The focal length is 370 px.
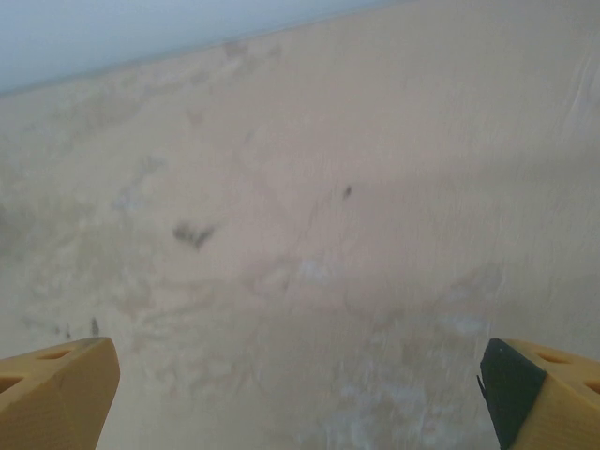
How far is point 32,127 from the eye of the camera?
39.3 centimetres

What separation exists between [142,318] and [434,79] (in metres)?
0.254

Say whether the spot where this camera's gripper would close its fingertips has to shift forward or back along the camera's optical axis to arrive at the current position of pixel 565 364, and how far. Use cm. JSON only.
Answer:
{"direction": "back", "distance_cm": 1.8}

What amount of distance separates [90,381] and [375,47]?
0.325 meters

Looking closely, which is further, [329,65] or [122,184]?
[329,65]

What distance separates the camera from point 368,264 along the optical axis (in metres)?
0.187

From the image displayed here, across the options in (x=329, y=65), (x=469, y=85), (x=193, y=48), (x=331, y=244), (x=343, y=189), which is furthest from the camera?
(x=193, y=48)

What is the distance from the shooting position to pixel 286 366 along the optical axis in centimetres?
16.5

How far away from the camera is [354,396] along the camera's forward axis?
0.150m

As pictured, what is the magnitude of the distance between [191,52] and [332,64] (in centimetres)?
18.4

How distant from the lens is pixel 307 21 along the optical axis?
1.291 ft

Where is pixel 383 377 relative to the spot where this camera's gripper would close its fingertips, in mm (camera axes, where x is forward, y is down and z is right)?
(58, 30, 35)

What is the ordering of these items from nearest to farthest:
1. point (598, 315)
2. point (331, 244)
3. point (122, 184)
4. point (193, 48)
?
point (598, 315) → point (331, 244) → point (122, 184) → point (193, 48)

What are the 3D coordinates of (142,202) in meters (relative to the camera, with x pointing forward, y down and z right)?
(0.264, -0.014, -0.111)

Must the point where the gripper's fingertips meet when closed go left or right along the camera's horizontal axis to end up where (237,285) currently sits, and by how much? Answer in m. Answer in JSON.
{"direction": "left", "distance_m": 0.033}

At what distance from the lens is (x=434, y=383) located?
146 mm

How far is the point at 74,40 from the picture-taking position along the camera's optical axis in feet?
1.708

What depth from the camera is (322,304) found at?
0.180m

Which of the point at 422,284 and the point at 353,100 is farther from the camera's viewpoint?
the point at 353,100

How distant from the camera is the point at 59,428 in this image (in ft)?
0.243

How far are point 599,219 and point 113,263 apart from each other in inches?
10.48

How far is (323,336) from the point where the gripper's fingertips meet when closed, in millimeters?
79

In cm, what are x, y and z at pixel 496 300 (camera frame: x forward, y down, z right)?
(16.1, 3.4, 8.7)

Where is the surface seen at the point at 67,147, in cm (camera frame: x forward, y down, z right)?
(34.4, -7.1, -21.7)

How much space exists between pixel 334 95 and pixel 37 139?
0.997 ft

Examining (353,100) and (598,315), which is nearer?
(598,315)

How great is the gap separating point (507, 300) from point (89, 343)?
0.158 m
